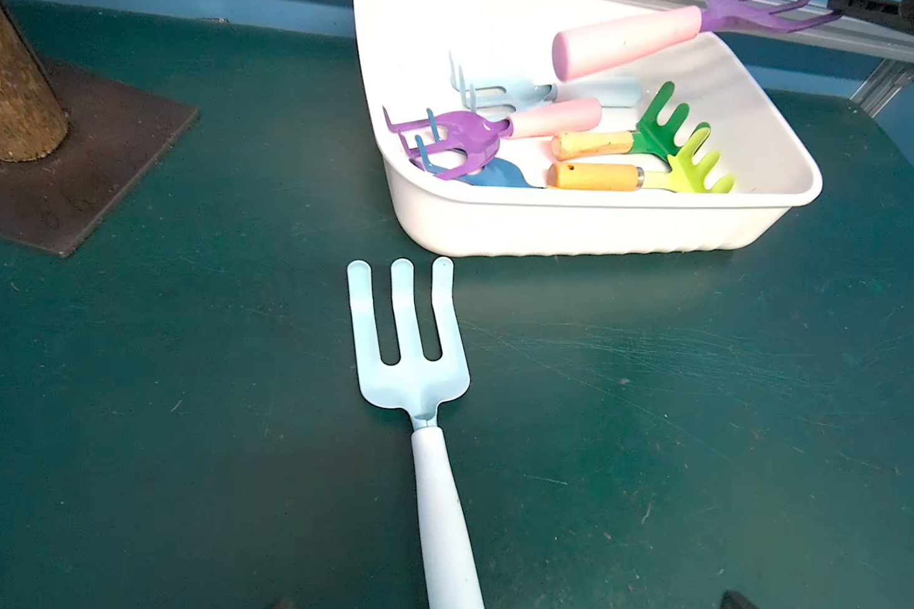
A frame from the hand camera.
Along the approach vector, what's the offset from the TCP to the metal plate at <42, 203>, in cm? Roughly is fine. Still 19 centimetres.
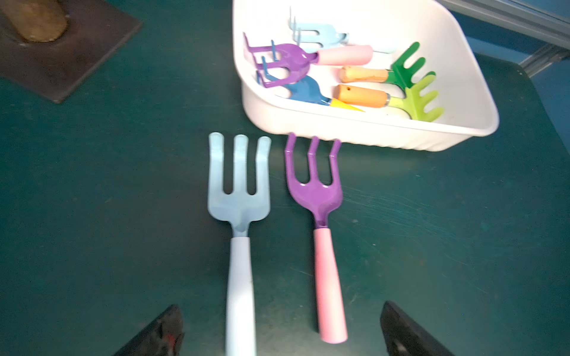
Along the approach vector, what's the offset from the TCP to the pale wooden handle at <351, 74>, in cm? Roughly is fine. Still 26 centimetres.
